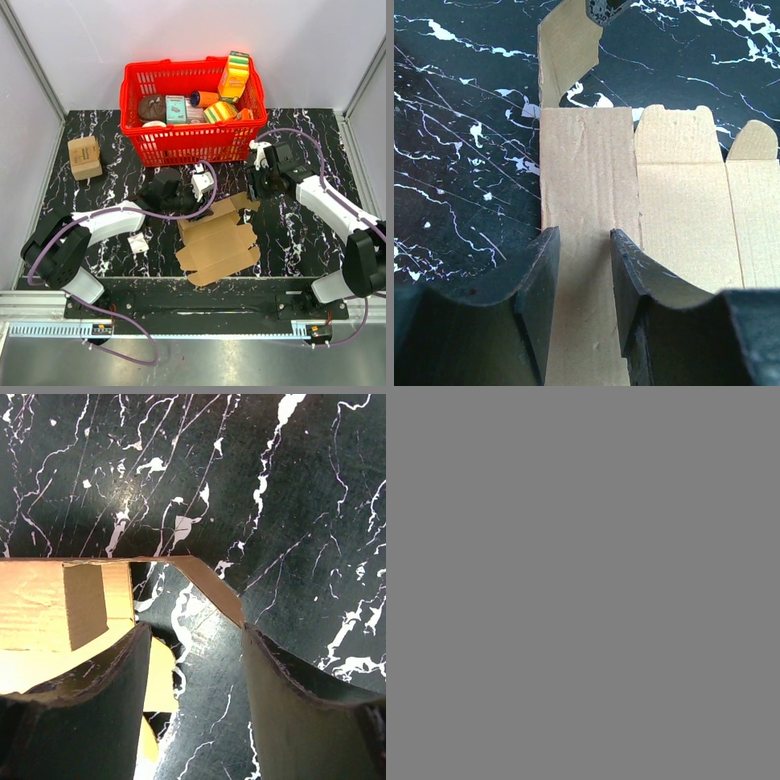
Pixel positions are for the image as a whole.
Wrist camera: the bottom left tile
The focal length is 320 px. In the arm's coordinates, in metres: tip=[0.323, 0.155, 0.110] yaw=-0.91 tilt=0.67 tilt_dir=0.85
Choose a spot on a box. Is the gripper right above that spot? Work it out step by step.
Box: pixel (20, 603)
Going straight down, the gripper lands at: (217, 588)
Error right in the image: about -0.097 m
Error up in the image: about 0.008 m, after correcting for the viewing angle (in raw pixels, the point is below the landing spot)
Image right, in the arm's axes = (cos(yaw), sin(yaw)) = (cos(-0.91), sin(-0.91)) = (0.614, -0.790)
Image up, in the arm's axes = (-sin(yaw), cos(yaw)) = (0.790, 0.614)
Move = error right * image right + error up * image up = -0.097 * (0.614, -0.790) + 0.008 * (0.790, 0.614) = (-0.053, 0.082) m
Target = tip + move = (0.323, 0.155) + (-0.053, 0.082) = (0.270, 0.237) m
Distance to move = sqrt((-0.053)^2 + 0.082^2) = 0.098 m
Lined up (within 0.02 m)? 0.098 >= 0.02, so no
